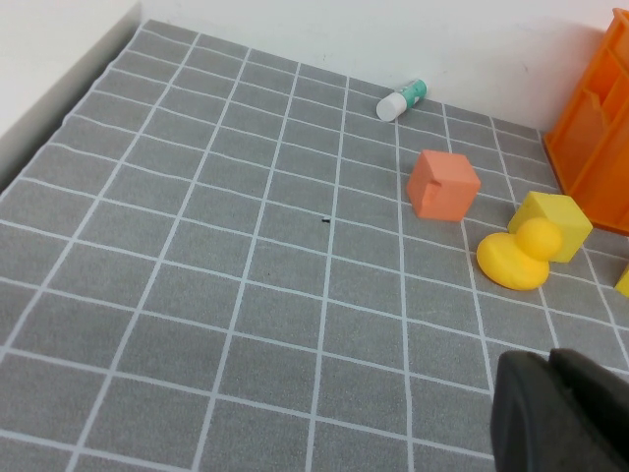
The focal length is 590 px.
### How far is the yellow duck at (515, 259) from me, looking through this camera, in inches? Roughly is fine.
16 in

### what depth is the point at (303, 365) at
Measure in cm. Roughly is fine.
32 cm

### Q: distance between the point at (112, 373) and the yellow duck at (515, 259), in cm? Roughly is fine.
26 cm

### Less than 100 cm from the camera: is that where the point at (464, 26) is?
Yep

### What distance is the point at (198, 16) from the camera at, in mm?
595 mm

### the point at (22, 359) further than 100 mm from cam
Yep

